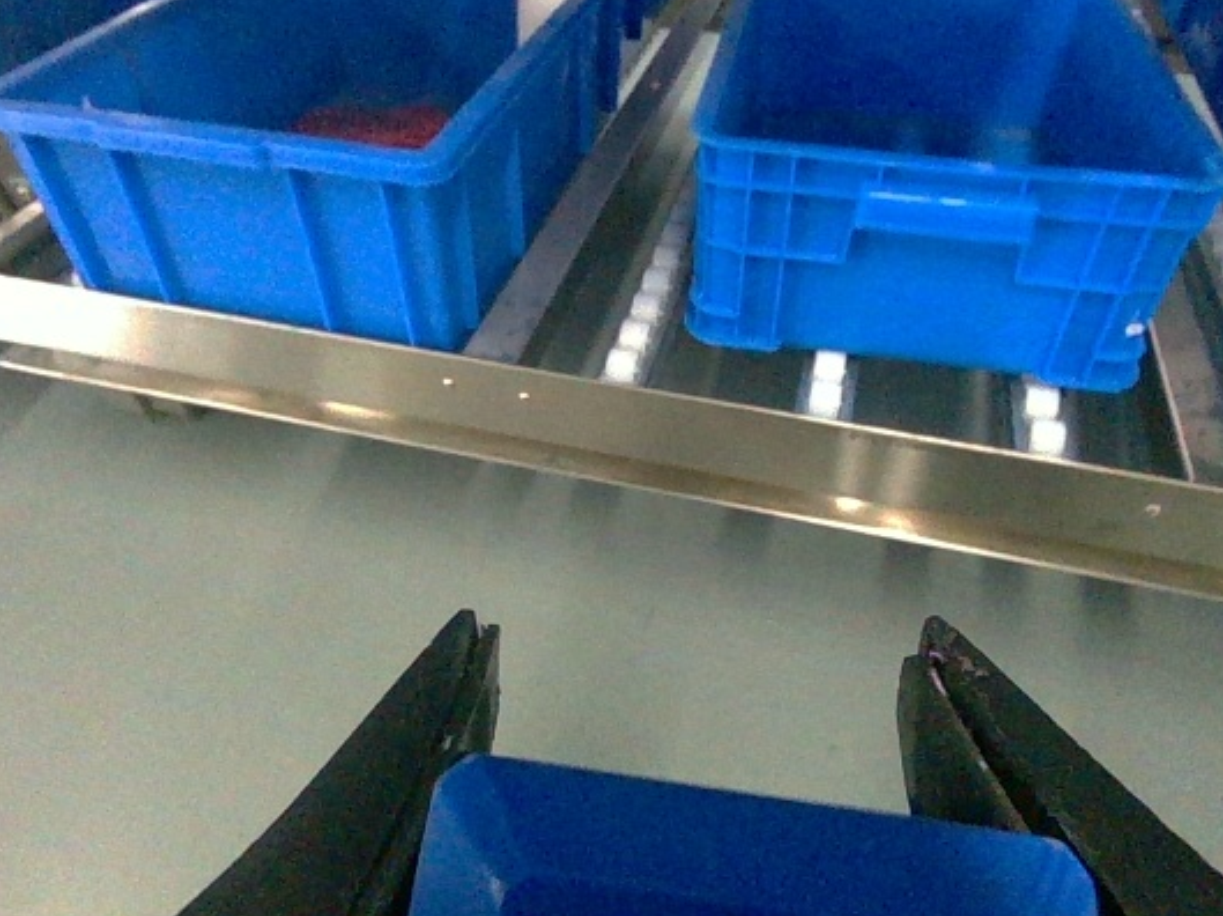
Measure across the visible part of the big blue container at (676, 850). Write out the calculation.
True size ~ 4.7 cm
Endpoints: (421, 850), (1066, 850)
Size in the image = 1066 - 421 = 645 px
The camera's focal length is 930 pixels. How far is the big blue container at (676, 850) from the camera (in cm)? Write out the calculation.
Depth = focal length * true size / size in the image = 930 * 4.7 / 645 = 6.8 cm
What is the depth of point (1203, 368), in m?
0.62
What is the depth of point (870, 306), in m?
0.61
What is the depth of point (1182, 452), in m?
0.57
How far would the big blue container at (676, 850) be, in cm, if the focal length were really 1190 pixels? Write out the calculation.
Depth = focal length * true size / size in the image = 1190 * 4.7 / 645 = 8.7 cm
